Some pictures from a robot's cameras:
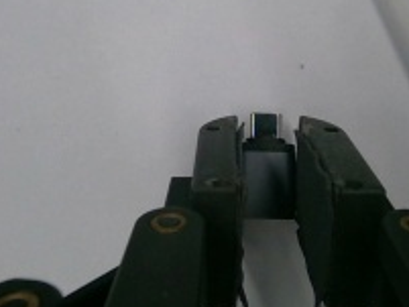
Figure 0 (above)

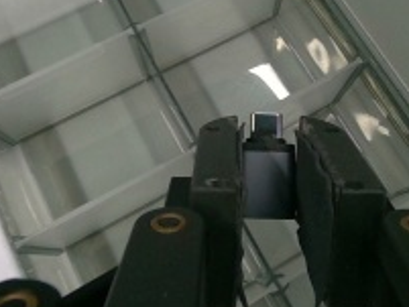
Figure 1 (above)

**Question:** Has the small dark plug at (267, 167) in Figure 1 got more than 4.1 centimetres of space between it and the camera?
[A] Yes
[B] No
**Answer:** A

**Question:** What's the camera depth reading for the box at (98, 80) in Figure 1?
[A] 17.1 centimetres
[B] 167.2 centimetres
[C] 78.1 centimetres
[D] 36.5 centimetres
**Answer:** A

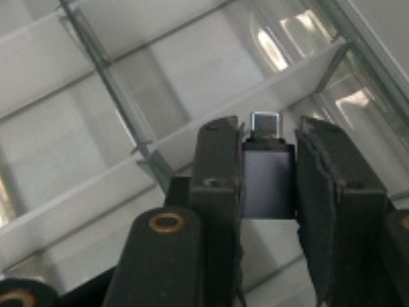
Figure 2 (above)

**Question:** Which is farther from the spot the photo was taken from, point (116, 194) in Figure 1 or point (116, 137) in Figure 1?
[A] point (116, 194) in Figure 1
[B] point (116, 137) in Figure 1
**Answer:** B

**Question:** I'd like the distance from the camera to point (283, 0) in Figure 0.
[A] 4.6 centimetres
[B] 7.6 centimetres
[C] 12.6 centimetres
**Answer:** C

